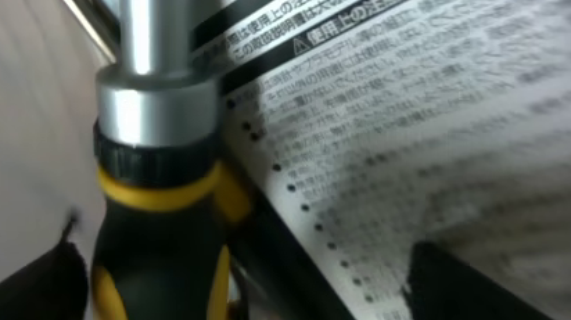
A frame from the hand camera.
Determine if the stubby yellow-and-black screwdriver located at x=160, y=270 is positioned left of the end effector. yep
